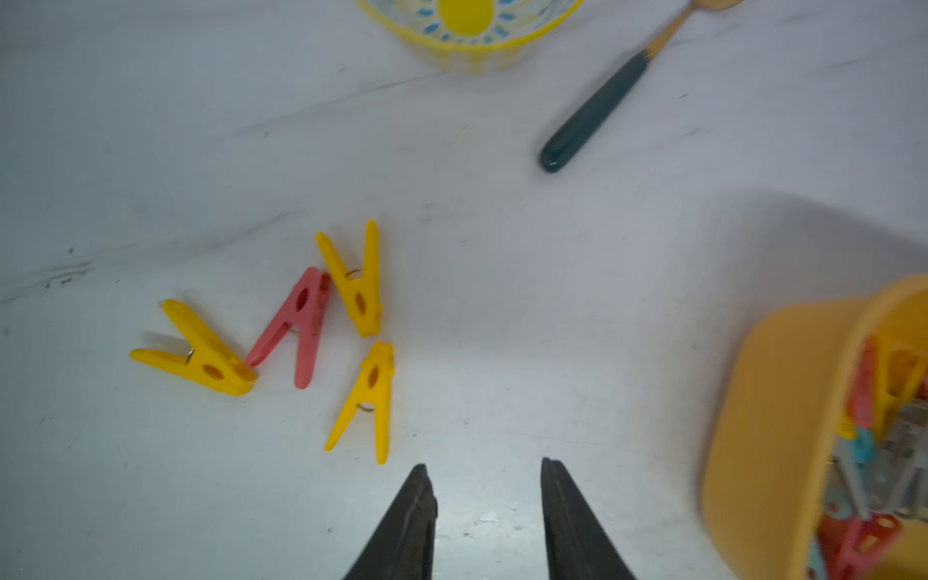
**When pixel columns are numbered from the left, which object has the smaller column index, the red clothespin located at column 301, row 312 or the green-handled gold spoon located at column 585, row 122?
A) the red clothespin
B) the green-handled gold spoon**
A

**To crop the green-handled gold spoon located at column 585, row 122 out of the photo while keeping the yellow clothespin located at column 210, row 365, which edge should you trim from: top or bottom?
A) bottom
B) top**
B

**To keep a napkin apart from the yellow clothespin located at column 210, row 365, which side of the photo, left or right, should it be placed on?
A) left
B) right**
B

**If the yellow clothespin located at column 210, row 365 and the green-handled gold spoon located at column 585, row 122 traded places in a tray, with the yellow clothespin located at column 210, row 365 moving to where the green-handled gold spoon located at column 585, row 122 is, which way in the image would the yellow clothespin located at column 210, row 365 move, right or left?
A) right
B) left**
A

